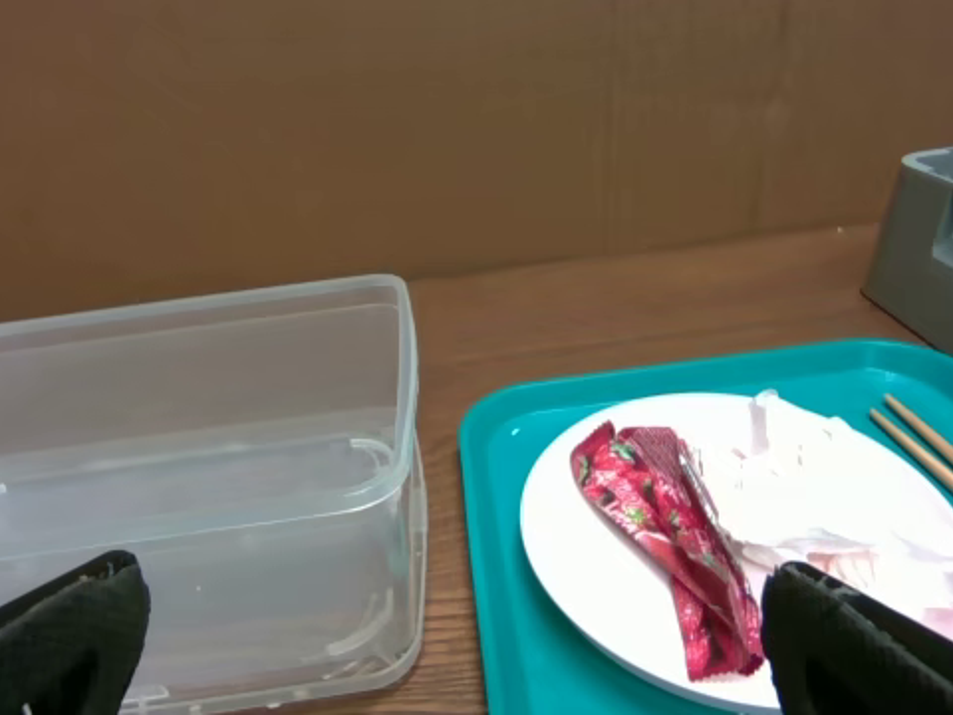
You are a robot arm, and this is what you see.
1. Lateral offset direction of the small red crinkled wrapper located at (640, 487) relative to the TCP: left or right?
Right.
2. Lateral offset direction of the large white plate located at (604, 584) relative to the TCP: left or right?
Right.
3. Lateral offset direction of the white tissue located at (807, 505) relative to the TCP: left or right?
Right.
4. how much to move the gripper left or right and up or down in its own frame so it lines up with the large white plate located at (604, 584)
Right: 63 mm, then down: 137 mm.
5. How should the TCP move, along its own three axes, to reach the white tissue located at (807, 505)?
Right: 142 mm, then down: 96 mm, then forward: 137 mm.
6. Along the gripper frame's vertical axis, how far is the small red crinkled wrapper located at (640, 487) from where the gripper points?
Down: 117 mm.
